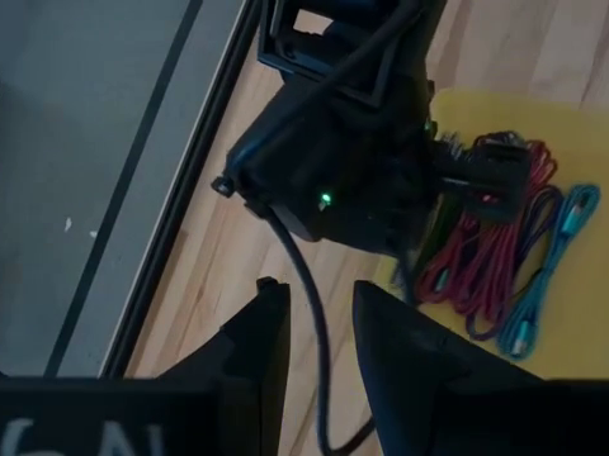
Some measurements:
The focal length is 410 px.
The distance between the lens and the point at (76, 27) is 2.02 meters.
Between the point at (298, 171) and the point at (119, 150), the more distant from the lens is the point at (119, 150).
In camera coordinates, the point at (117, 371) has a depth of 0.51 meters.
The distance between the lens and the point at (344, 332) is 0.43 meters.
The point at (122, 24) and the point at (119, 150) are 0.65 meters apart.
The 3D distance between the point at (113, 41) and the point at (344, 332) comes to 2.01 meters.
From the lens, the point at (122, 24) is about 1.90 meters away.
